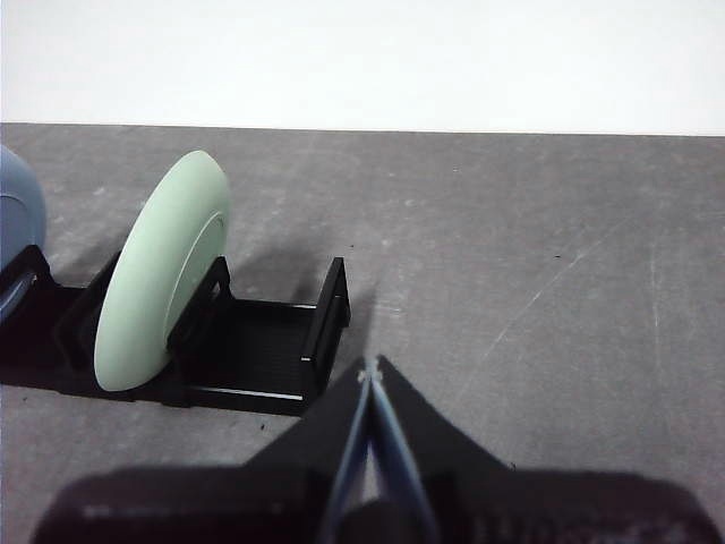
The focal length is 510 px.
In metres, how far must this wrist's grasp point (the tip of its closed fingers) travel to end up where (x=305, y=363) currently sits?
0.248

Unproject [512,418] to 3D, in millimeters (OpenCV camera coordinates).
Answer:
(111, 117, 403)

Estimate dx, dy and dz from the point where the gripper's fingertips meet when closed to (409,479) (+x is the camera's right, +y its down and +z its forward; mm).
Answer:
(5, 3, -42)

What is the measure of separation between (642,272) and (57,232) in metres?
0.671

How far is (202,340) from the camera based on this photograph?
0.454 meters

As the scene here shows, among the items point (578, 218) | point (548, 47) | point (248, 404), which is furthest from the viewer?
point (548, 47)

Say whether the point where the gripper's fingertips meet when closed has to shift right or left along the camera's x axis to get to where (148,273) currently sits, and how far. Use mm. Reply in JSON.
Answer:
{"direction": "left", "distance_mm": 141}

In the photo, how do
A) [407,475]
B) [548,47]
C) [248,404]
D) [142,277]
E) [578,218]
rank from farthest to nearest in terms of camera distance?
1. [548,47]
2. [578,218]
3. [248,404]
4. [142,277]
5. [407,475]

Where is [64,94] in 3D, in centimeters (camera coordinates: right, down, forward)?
(-50.3, -28.8, 83.8)

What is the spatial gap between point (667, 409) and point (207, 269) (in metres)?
0.390

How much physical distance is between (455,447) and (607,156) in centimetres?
70.4

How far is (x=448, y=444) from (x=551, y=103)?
0.744m

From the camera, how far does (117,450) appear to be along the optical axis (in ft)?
1.319

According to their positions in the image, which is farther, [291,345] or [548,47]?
[548,47]

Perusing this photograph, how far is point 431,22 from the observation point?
693mm

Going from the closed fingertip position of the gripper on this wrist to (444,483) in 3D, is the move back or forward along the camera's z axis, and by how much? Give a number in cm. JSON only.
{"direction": "back", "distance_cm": 6.1}

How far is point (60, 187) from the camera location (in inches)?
27.91

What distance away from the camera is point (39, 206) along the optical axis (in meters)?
0.486

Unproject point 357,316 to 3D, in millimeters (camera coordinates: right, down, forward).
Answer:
(-14, 45, 497)

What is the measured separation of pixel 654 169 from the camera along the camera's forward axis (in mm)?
663

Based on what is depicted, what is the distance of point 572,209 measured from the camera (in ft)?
1.992

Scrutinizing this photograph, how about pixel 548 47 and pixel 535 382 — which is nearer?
pixel 535 382

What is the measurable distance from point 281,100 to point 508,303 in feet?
1.631

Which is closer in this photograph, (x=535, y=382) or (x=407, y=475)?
(x=407, y=475)

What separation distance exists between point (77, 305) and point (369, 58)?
516 millimetres

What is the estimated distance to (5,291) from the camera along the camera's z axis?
0.469 m

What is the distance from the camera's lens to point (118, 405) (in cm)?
43.4
